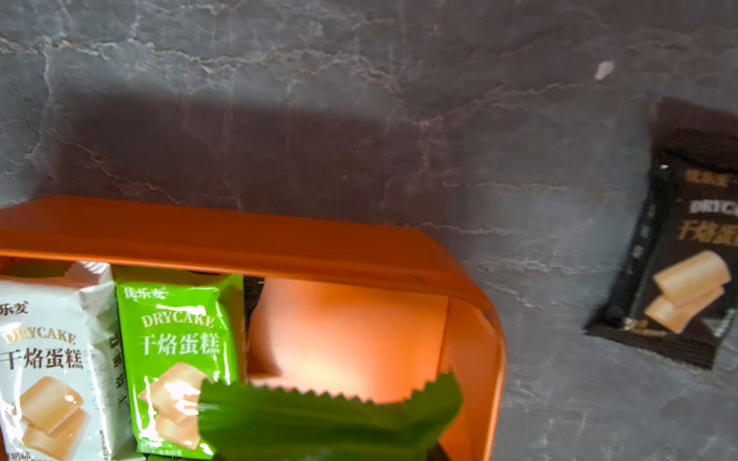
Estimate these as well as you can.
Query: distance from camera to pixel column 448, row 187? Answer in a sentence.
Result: The image puts pixel column 448, row 187 at a depth of 0.170 m.
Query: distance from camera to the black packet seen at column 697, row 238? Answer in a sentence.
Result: The image puts the black packet seen at column 697, row 238 at a depth of 0.168 m.
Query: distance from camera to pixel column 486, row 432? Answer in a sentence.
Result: The image puts pixel column 486, row 432 at a depth of 0.129 m.
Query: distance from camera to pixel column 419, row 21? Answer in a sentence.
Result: The image puts pixel column 419, row 21 at a depth of 0.155 m.
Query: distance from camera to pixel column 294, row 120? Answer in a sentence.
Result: The image puts pixel column 294, row 120 at a depth of 0.157 m.
